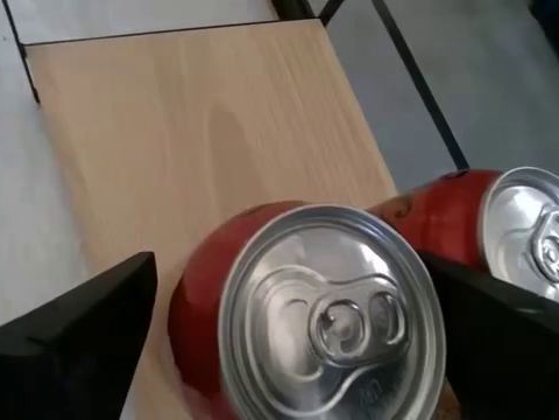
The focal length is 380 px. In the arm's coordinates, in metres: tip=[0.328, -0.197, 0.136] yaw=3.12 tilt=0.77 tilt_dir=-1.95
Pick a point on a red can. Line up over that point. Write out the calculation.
Red can: at (311, 309)
Spot straight below the gripper: (281, 272)
Error right in the image ~ -0.004 m
Error up in the image ~ -0.013 m
Image right, in the arm's axes = (cos(yaw), sin(yaw)) = (cos(3.12), sin(3.12)) = (-1.000, 0.022)
Image up, in the arm's axes = (-sin(yaw), cos(yaw)) = (-0.022, -1.000)
Move = error right * image right + error up * image up = -0.004 * (-1.000, 0.022) + (-0.013) * (-0.022, -1.000) = (0.004, 0.013) m
New position = tip + move = (0.328, -0.197) + (0.004, 0.013) = (0.332, -0.184) m
Length of the move = sqrt(0.004**2 + 0.013**2) = 0.014 m
Already lined up (within 0.02 m)? 0.014 < 0.02, so yes
